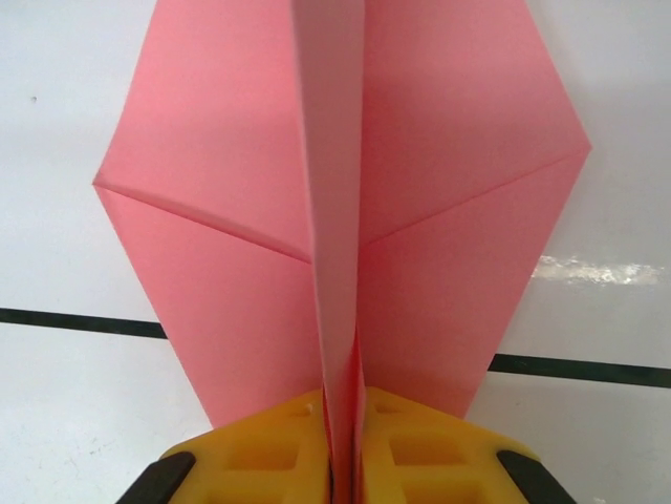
shallower of the spot at pixel (408,453) and the spot at pixel (48,158): The spot at pixel (408,453).
depth reading for the spot at pixel (123,420): 0.107 m.
Euclidean the spot at pixel (48,158)–the spot at pixel (408,453): 0.112 m.
depth to the spot at pixel (269,112): 0.095 m.
